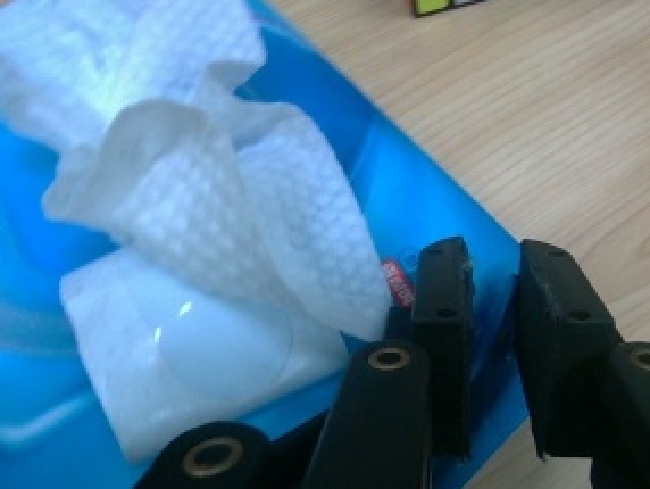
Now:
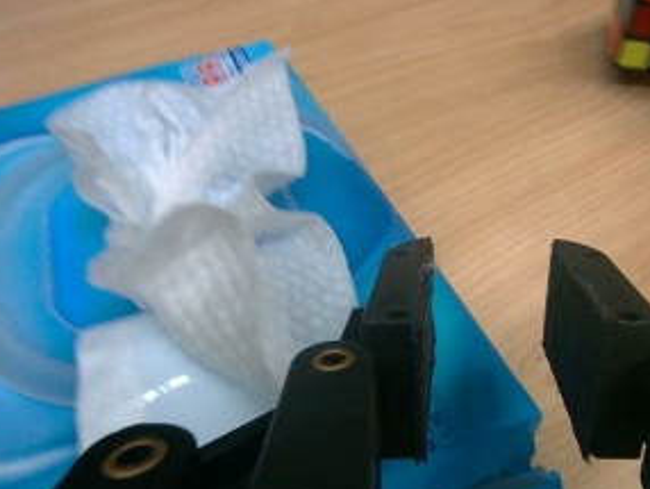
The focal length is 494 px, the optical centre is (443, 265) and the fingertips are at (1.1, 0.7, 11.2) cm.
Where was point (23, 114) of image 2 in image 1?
out of view
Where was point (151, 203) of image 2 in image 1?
[100, 127]
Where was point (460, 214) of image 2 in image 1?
[454, 133]
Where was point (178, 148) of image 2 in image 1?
[113, 60]
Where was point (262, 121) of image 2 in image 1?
[202, 11]
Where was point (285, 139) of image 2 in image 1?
[234, 28]
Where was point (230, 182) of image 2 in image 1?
[183, 89]
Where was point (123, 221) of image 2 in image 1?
[71, 148]
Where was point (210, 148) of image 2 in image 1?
[150, 54]
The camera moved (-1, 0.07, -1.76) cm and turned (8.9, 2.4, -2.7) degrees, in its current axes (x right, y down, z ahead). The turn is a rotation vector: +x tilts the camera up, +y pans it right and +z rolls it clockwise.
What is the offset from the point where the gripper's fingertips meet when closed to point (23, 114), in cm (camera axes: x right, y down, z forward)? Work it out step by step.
Match in image 1: out of view, so can't triangulate
Depth by eye ≈ 16.5 cm
Right of the camera ≈ -14.2 cm
Down from the camera ≈ -5.1 cm
Offset = (right, down, depth) - fingertips = (-14.2, -5.1, 16.5) - (1.1, 0.7, 11.2) = (-15.3, -5.8, 5.3) cm
Between the fingers? no
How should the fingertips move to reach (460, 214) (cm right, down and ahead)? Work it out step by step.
Match in image 1: (454, 133)
Lens distortion: small
Without the rotation = (454, 133) rotated by (-8.9, -2.4, 2.7) degrees = (438, 213)
Parallax in x = 438 - 460 = -22 px
Pixels from centre = 438 - 443 = -5 px
Depth = (focal length · move right - pixels from centre · move ahead) / parallax = (494 · (-1) - (-5) · (-1.76)) / (-22) = (-494 - 8.8) / (-22) = -502.8 / (-22) = 22.9 cm
Right of the camera = (x - centre x) · depth / focal length = (460 - 443) · 22.9 / 494 = 0.8 cm
Down from the camera = (y - centre y) · depth / focal length = (214 - 265) · 22.9 / 494 = -2.4 cm
Offset = (right, down, depth) - fingertips = (0.8, -2.4, 22.9) - (1.1, 0.7, 11.2) = (-0.3, -3.1, 11.7) cm
Between the fingers? no
